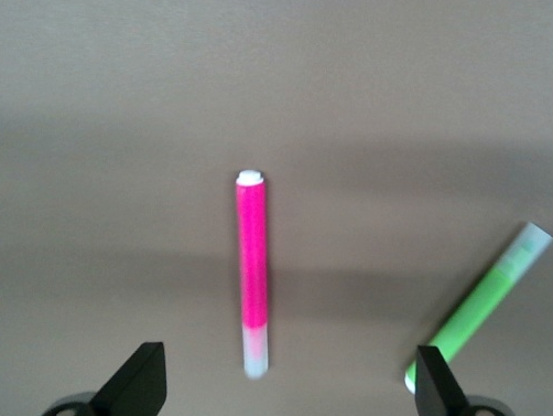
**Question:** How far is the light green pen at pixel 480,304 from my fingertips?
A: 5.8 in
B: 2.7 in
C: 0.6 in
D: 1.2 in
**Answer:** A

